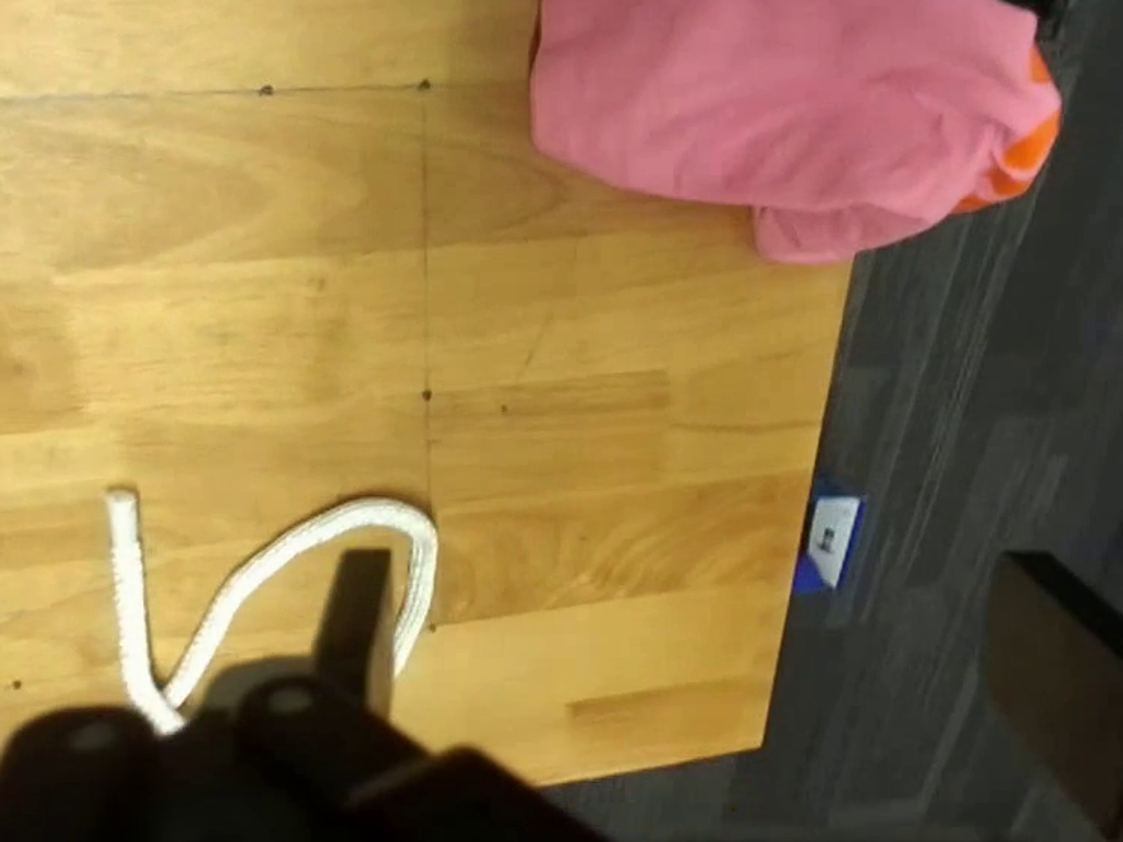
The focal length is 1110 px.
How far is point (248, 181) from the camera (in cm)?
48.6
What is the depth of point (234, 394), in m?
0.534
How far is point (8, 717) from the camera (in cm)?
59.6
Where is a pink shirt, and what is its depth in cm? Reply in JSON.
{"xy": [767, 80], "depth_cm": 43.3}
